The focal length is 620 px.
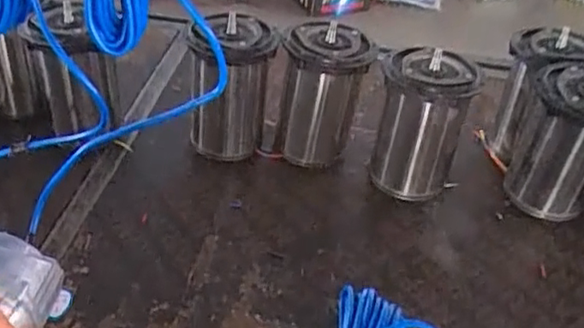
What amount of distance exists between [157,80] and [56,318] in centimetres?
63.7

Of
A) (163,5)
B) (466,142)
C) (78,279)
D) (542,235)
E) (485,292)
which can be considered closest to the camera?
(78,279)

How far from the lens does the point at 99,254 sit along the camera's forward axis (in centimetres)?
80.2

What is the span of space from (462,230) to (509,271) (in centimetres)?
9.0

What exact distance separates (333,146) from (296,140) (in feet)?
0.47

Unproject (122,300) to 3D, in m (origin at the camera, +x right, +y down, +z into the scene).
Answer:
(-0.210, 0.168, 0.751)

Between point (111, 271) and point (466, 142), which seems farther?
point (466, 142)

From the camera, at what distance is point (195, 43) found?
0.90 meters

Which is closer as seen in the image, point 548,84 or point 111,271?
point 111,271

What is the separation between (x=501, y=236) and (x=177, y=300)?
515mm

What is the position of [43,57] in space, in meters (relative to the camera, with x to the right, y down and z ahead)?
(-0.378, -0.161, 0.903)

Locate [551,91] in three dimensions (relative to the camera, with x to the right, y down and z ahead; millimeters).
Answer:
(382, -108, 940)

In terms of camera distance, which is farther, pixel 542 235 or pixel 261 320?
pixel 542 235

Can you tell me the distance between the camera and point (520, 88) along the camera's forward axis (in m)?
1.02

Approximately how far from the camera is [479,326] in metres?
0.80

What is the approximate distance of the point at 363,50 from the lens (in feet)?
3.02

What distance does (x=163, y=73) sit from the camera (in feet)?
4.02

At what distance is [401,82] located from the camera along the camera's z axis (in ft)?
2.97

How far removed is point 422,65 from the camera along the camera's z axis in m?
0.94

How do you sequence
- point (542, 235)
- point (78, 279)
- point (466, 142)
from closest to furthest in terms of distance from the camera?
point (78, 279) → point (542, 235) → point (466, 142)

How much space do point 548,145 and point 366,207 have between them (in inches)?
11.30

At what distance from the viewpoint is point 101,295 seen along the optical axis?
75.2cm

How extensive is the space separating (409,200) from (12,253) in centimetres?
59.7
